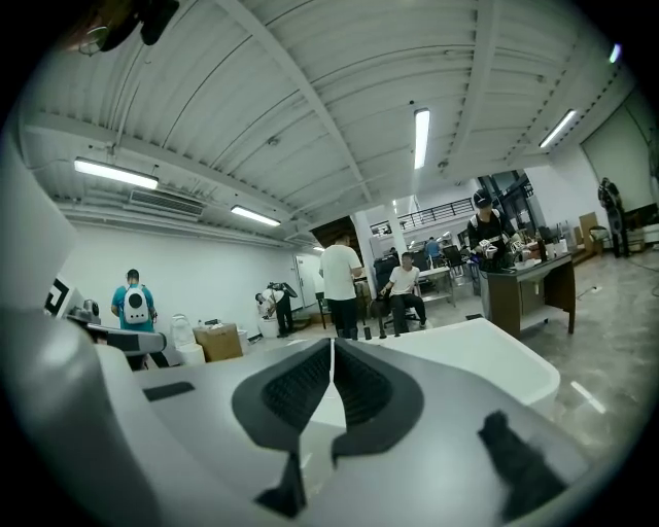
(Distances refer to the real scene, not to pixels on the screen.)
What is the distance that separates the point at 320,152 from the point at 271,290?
118.55 inches

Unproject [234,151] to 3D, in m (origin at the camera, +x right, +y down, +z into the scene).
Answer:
(-1.321, -1.480, 1.619)

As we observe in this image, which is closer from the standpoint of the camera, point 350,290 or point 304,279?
point 350,290

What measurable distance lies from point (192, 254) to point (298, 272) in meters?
3.69

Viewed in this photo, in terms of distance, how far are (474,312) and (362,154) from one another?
3281mm

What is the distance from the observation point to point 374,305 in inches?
141.18

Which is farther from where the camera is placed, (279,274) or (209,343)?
(279,274)

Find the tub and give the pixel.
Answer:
(484, 356)

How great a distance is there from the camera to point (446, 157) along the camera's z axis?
2399 millimetres

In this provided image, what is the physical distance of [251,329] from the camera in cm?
353.8

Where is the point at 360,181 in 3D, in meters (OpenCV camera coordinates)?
(0.531, -1.519, 2.722)

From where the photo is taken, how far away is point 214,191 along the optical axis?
2.21 m

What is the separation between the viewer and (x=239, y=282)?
11.806 feet

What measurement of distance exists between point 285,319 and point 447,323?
3.46m

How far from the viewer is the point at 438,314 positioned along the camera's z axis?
2549 mm

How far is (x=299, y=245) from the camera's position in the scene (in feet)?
18.33

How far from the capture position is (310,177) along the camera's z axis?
2636 millimetres

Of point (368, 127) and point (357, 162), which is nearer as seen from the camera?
point (368, 127)
